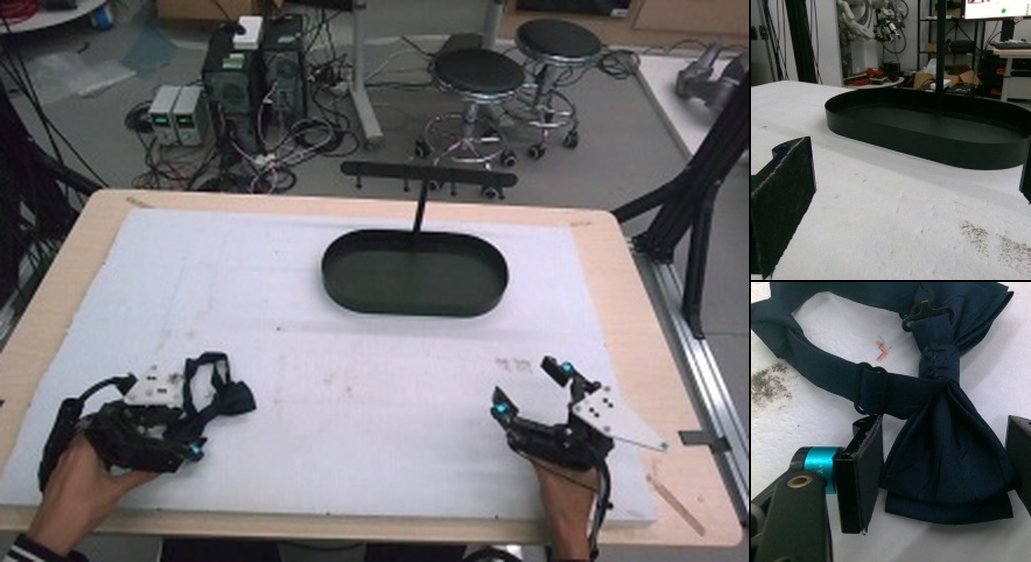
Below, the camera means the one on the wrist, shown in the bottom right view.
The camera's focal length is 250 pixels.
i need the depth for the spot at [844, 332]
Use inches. Approximately 5.1 in.
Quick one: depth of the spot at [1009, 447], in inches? Roughly 3.5 in from the viewpoint.
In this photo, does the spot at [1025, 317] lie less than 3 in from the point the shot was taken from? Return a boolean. false
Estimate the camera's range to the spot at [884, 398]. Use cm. 9.4 cm, roughly.
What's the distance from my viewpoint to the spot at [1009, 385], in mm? It's about 113 mm away.
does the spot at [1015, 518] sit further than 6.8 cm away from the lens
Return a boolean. true
